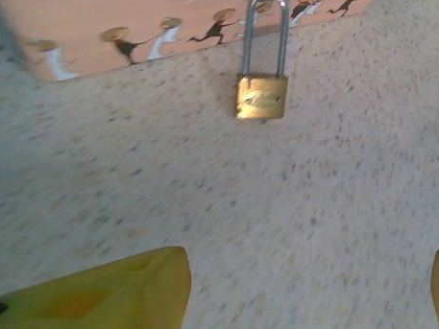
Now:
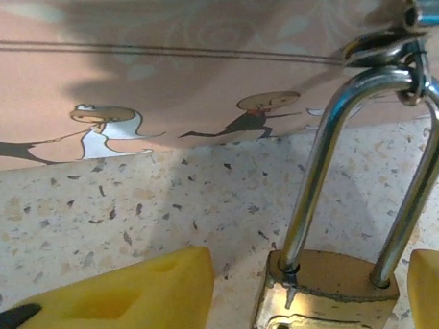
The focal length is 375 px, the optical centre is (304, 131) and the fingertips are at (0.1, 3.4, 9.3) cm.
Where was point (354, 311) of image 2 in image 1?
[273, 84]
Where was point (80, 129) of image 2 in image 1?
[156, 34]
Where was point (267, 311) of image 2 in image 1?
[241, 92]
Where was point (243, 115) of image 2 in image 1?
[214, 24]
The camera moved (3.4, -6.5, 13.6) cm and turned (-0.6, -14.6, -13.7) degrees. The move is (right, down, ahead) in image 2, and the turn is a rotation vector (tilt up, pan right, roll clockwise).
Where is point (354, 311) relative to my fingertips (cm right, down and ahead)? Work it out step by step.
In image 1: (273, 84)
Lens distortion: small
Without the rotation = (273, 84) rotated by (0.6, 14.6, 13.7) degrees = (381, 85)
Shift in y = 85 - 311 = -226 px
Pixels from centre = 85 - 131 = -46 px
Depth = (focal length * move down - pixels from centre * move ahead) / shift = (375 * (-6.5) - (-46) * 13.6) / (-226) = (-2437.5 - (-625.6)) / (-226) = -1811.9 / (-226) = 8.0 cm
Right of the camera = (x - centre x) * depth / focal length = (354 - 304) * 8.0 / 375 = 1.1 cm
Down from the camera = (y - centre y) * depth / focal length = (311 - 131) * 8.0 / 375 = 3.8 cm
From the fingertips = (right, down, depth) - fingertips = (1.1, 3.8, 8.0) - (0.1, 3.4, 9.3) = (1.0, 0.4, -1.3) cm
Between the fingers? yes
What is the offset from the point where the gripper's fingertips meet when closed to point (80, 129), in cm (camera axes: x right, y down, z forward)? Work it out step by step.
In image 1: (156, 34)
Lens distortion: small
Without the rotation = (156, 34) rotated by (0.6, 14.6, 13.7) degrees = (283, 16)
Shift in x = 283 - 80 = 203 px
Pixels from centre = 283 - 304 = -21 px
Depth = (focal length * move right - pixels from centre * move ahead) / shift = (375 * 3.4 - (-21) * 13.6) / 203 = (1275 - (-285.6)) / 203 = 1560.6 / 203 = 7.7 cm
Right of the camera = (x - centre x) * depth / focal length = (80 - 304) * 7.7 / 375 = -4.6 cm
Down from the camera = (y - centre y) * depth / focal length = (129 - 131) * 7.7 / 375 = 0.0 cm
From the fingertips = (right, down, depth) - fingertips = (-4.6, 0.0, 7.7) - (0.1, 3.4, 9.3) = (-4.7, -3.4, -1.6) cm
Between the fingers? no
